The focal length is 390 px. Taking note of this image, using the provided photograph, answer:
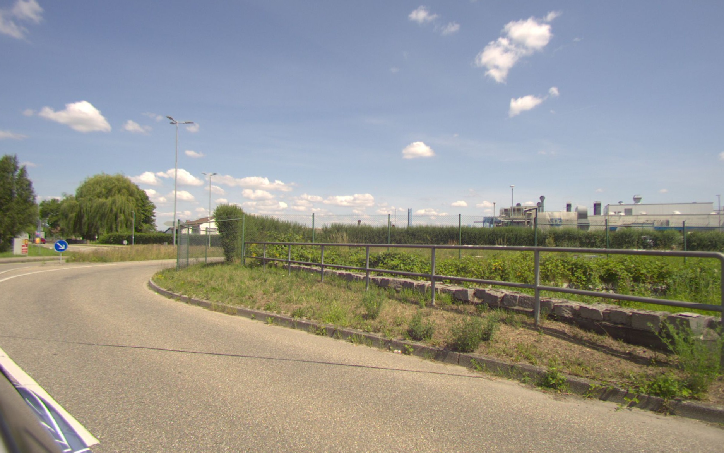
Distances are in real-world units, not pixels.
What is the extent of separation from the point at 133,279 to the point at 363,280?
9.86 meters

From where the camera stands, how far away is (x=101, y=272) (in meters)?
16.6

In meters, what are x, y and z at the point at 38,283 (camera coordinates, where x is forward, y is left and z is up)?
(11.77, 9.98, -1.72)

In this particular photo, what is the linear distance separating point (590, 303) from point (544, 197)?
6930cm

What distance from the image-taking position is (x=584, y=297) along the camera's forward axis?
38.6 feet

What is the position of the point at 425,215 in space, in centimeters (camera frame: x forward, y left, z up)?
(1502, -247, 40)

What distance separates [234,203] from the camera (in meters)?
16.2

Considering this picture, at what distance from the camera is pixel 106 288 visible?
1110 centimetres

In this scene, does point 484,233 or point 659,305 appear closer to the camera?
point 659,305

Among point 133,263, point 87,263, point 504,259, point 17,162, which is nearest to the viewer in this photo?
point 504,259

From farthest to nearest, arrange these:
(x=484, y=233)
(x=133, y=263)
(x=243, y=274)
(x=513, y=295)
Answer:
(x=484, y=233)
(x=133, y=263)
(x=243, y=274)
(x=513, y=295)

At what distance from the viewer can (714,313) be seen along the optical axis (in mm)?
11557

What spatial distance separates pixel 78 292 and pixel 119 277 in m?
4.58

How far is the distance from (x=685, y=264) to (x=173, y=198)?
3040cm

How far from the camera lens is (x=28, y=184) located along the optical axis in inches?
1570

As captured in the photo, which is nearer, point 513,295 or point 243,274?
point 513,295

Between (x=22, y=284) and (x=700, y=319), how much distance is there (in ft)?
66.3

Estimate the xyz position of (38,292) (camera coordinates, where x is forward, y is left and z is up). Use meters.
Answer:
(9.84, 8.35, -1.66)

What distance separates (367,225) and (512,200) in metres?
13.2

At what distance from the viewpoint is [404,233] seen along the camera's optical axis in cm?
3283

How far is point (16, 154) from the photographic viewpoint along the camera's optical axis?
40190 millimetres

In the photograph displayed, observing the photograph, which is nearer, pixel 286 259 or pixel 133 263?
pixel 286 259

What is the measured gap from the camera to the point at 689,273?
43.1ft
